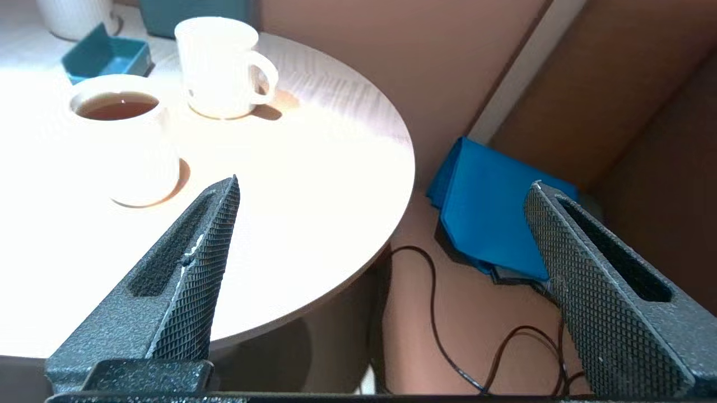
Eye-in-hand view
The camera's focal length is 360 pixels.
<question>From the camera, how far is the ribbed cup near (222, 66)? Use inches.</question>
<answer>16 inches</answer>
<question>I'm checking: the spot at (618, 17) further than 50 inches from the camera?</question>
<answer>Nope</answer>
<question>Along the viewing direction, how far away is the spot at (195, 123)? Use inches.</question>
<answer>18 inches</answer>
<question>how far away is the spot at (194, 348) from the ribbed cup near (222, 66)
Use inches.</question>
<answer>16 inches</answer>
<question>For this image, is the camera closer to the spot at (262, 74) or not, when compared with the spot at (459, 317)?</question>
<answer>Yep</answer>
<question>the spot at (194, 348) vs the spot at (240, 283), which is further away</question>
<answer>The spot at (240, 283)</answer>
